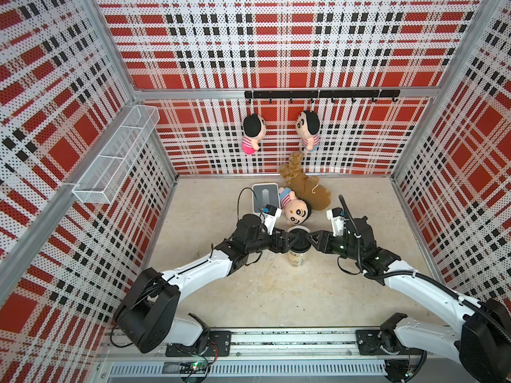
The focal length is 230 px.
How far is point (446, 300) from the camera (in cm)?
46.3
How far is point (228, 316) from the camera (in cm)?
81.0
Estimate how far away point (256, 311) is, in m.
0.818
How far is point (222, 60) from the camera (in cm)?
83.9
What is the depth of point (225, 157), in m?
1.208
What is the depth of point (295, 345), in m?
0.759
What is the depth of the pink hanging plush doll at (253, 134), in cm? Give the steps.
Physical size ≈ 16.8 cm
Endpoints: (253, 113), (253, 154)
Apparent size = 154 − 113 = 41 px
Distance = focal length × physical size / apparent size = 230 × 16.8 / 41 = 94.2 cm
